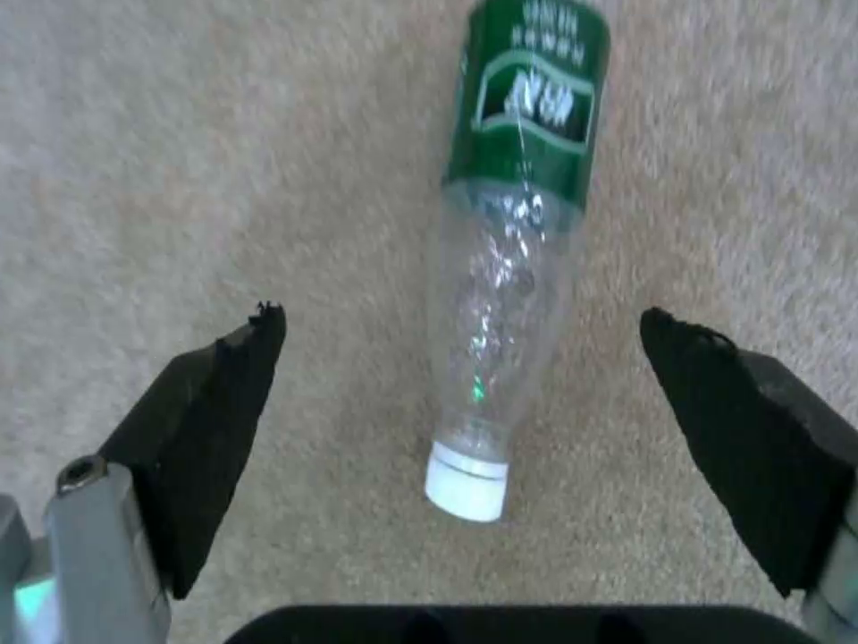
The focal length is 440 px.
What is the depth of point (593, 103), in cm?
15.1
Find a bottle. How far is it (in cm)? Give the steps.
Pixel: (509, 259)
Edge pixels: (436, 247), (572, 267)
Size in pixels = √((572 − 436)² + (267 − 247)²) = 137 px
Actual size ≈ 5.2 cm
Depth = focal length × actual size ÷ size in pixels = 440 × 5.2 ÷ 137 = 16.7 cm
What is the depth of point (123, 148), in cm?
20.6
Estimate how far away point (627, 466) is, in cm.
19.3
